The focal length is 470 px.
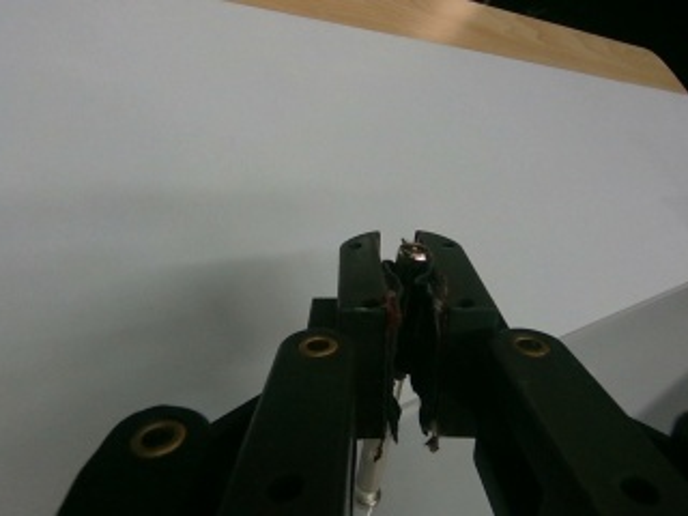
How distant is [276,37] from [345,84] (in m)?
0.035

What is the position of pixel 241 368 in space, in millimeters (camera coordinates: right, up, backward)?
(-27, -30, -126)

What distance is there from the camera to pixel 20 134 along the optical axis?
0.131 metres

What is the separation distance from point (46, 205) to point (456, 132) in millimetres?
173

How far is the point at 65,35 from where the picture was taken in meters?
0.153

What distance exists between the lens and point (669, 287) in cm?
24.3

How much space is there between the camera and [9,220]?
0.119 metres

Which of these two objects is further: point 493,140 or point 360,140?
point 493,140

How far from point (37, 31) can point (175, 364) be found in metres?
0.118

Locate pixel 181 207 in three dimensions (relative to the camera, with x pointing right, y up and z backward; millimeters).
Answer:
(-49, 15, -142)

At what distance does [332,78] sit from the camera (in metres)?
0.203

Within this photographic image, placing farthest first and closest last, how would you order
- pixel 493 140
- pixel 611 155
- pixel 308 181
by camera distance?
pixel 611 155 → pixel 493 140 → pixel 308 181

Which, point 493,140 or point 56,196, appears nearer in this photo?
point 56,196

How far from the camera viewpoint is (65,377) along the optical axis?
0.108 m

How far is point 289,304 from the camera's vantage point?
5.58 inches

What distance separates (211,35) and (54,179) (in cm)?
9.0

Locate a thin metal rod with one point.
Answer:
[370, 478]

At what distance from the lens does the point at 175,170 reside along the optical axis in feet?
0.482
